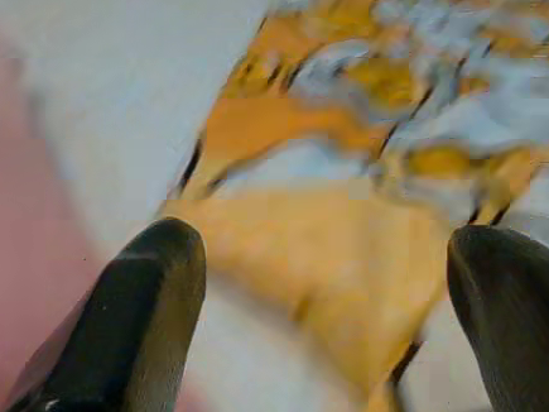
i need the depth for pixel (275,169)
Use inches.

14.7

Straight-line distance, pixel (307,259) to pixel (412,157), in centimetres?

16.5

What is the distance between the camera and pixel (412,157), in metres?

0.388

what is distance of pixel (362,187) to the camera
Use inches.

13.0

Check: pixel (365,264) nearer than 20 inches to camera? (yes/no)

Yes.

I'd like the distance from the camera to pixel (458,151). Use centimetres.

40.9

